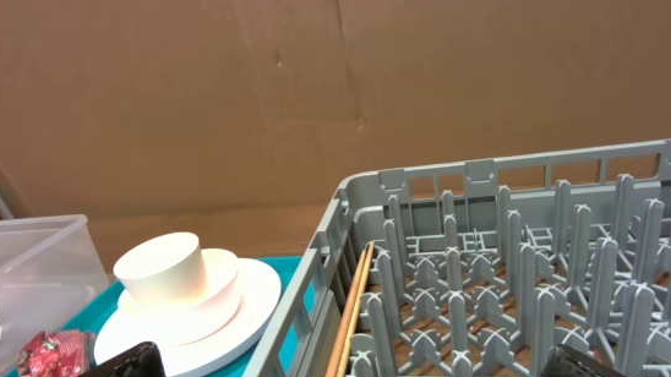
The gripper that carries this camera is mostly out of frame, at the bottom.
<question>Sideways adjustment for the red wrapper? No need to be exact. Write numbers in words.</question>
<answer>Left two hundred eighty-seven millimetres.</answer>
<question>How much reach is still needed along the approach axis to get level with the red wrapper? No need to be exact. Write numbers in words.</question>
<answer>Two hundred seventeen millimetres.</answer>
